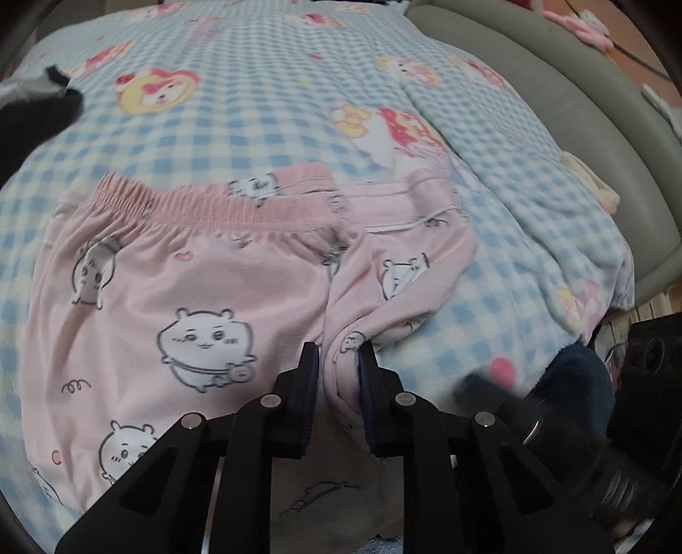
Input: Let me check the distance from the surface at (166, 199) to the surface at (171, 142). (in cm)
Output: 8 centimeters
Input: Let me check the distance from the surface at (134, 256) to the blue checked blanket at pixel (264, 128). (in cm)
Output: 17 centimeters
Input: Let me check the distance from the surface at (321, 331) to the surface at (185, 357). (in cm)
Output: 6 centimeters
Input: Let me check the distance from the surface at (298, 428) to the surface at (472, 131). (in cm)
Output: 54 centimeters
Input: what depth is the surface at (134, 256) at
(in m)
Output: 0.10 meters
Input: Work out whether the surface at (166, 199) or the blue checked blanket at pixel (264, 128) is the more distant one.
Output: the blue checked blanket at pixel (264, 128)
